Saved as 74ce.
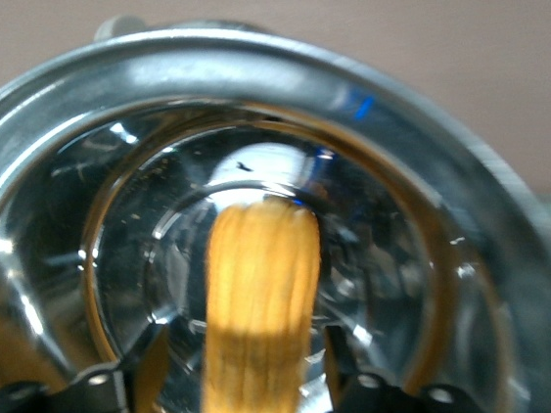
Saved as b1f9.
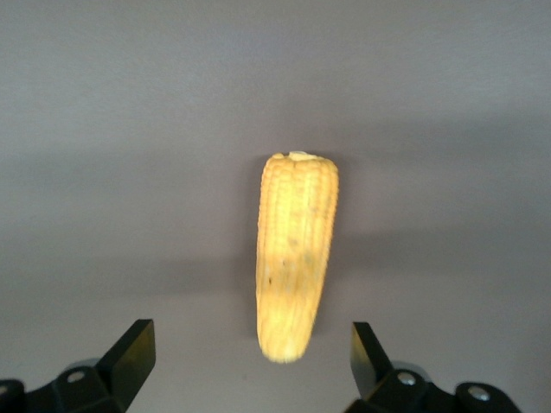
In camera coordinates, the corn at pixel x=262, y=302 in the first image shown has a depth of 16.3 cm.
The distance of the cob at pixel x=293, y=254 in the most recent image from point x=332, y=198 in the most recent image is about 4.4 cm.
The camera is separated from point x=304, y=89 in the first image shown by 11.9 cm.
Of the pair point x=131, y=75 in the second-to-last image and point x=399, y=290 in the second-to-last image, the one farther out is point x=399, y=290 in the second-to-last image.
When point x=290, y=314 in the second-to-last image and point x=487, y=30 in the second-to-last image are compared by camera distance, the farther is point x=487, y=30 in the second-to-last image.
